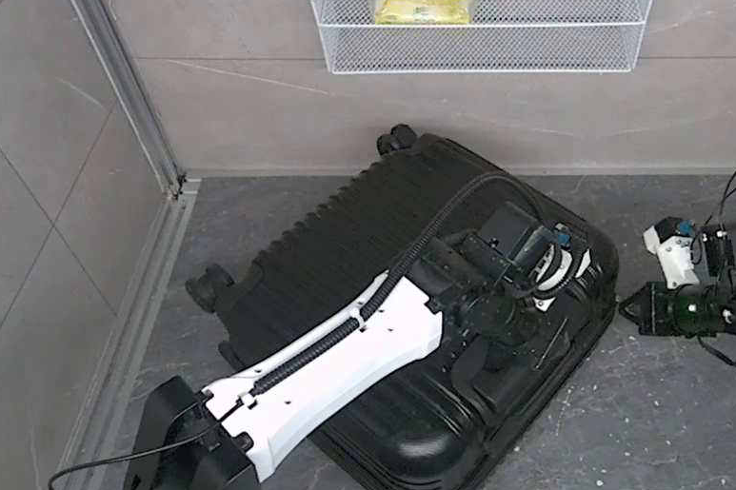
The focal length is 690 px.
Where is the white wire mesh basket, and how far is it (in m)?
(528, 9), 0.913 m
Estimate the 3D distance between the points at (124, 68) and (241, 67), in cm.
17.2
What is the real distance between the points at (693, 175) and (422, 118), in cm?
49.2
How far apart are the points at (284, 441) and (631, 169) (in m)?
0.93
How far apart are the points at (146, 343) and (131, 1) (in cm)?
50.4
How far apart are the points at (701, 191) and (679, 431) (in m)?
0.46
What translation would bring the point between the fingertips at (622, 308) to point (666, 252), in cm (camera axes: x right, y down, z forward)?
4.1, -7.8, -6.7
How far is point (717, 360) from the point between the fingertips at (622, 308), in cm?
15.1
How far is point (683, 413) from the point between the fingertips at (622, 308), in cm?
16.7
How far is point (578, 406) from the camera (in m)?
0.95
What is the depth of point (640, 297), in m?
0.90
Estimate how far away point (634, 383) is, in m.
0.97
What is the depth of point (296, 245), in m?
0.86
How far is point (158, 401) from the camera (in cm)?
46.1
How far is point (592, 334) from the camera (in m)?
0.84
